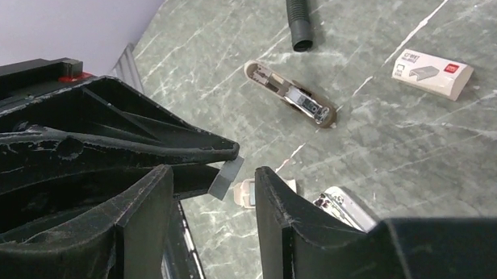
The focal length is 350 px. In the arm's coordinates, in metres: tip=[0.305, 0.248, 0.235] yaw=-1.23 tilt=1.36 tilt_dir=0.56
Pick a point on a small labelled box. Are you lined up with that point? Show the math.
Small labelled box: at (438, 75)
Going straight down, the gripper lands at: (416, 221)
Offset right in the picture ≈ 0.048 m
Offset up in the picture ≈ 0.109 m
Picture right, in the arm's axes = (cos(yaw), sin(yaw)) = (cos(-1.23), sin(-1.23)) = (0.334, -0.942)
Picture up, in the arm's axes = (-sin(yaw), cos(yaw)) = (0.942, 0.334)
Move = offset right × picture right + offset up × picture up = 0.048 × (0.334, -0.942) + 0.109 × (0.942, 0.334) = (0.119, -0.009) m
Goal = tip + move = (0.305, 0.248) + (0.119, -0.009) = (0.424, 0.239) m
Distance to move = √(0.119² + (-0.009)²) = 0.119 m
Lined up (within 0.02 m)? 0.119 ≥ 0.02, so no
